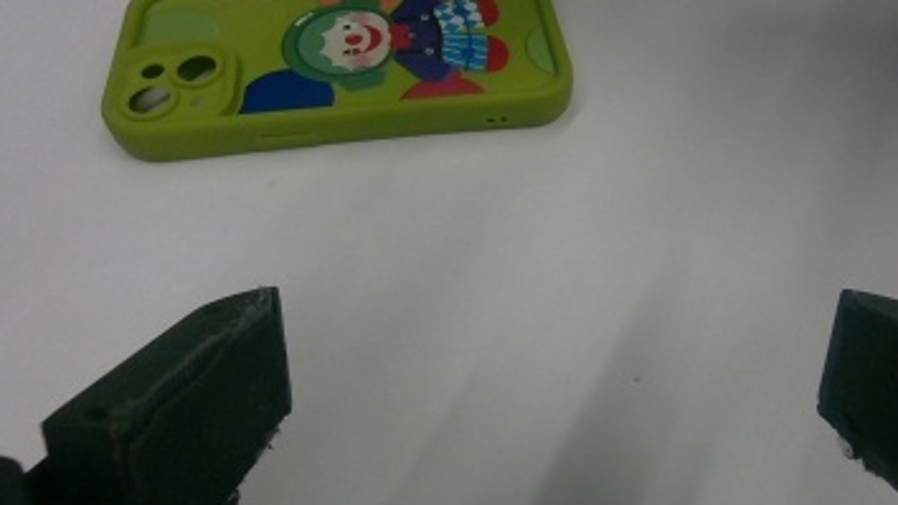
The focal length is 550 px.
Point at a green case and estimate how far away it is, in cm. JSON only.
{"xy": [315, 59], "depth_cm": 18.5}
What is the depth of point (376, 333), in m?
0.152
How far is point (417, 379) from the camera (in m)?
0.146
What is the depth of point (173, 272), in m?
0.157
